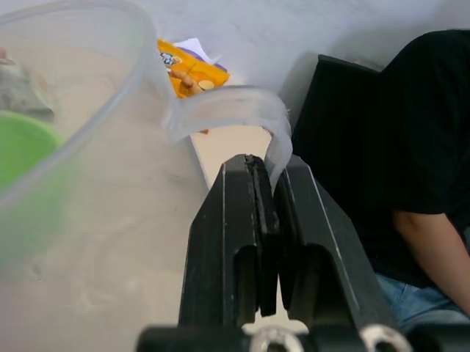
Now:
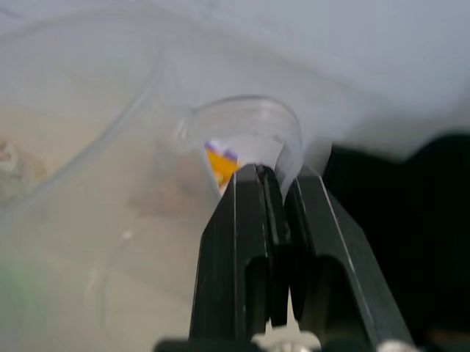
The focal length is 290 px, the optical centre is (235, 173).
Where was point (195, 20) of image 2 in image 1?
out of view
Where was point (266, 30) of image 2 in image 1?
out of view
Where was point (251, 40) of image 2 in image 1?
out of view
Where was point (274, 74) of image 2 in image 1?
out of view
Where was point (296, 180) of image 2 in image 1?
on the gripper
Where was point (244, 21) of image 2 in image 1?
out of view
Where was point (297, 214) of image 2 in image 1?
on the gripper
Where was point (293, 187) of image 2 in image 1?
on the gripper
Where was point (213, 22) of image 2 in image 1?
out of view
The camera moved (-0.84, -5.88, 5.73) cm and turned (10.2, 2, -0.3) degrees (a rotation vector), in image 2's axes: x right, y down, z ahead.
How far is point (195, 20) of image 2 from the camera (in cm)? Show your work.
Match in image 1: out of view, so can't triangulate
Estimated depth ≈ 54.3 cm
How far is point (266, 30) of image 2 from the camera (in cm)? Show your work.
Match in image 1: out of view, so can't triangulate
Estimated depth ≈ 58.5 cm
